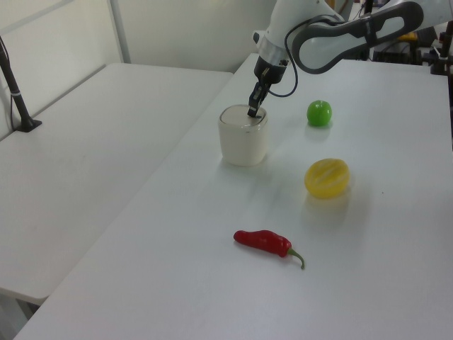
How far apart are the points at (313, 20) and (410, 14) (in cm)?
20.2
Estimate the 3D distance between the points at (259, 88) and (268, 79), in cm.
3.4
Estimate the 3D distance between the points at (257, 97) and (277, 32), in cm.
16.8
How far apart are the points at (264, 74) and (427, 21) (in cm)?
37.5
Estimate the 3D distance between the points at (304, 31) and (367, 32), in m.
0.128
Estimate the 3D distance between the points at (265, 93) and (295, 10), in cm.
23.6
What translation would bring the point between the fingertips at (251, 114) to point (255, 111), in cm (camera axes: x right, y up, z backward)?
0.9, 0.5, 1.8
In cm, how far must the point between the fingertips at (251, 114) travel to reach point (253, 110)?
2.9
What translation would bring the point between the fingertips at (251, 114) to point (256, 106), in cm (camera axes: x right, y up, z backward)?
0.9, 1.2, 6.5
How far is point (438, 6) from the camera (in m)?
0.822
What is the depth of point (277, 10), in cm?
96.7
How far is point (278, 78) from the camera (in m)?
1.073
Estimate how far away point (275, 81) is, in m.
1.077
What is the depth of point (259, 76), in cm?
107.4
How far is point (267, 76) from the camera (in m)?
1.063
